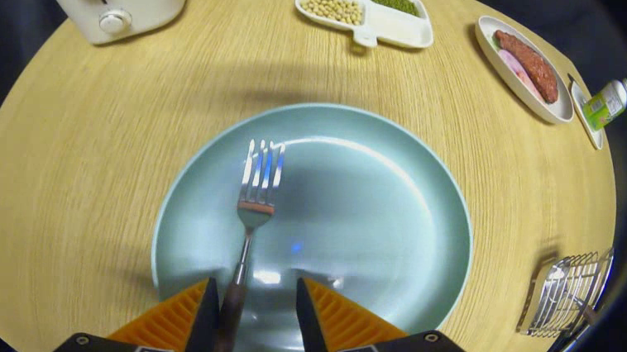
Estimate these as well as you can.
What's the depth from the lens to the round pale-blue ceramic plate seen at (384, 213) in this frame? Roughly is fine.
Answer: That's 0.19 meters.
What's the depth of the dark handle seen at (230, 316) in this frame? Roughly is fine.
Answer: That's 0.13 meters.
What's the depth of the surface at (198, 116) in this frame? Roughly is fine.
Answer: That's 0.20 meters.
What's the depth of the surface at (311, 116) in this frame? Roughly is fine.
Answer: That's 0.18 meters.
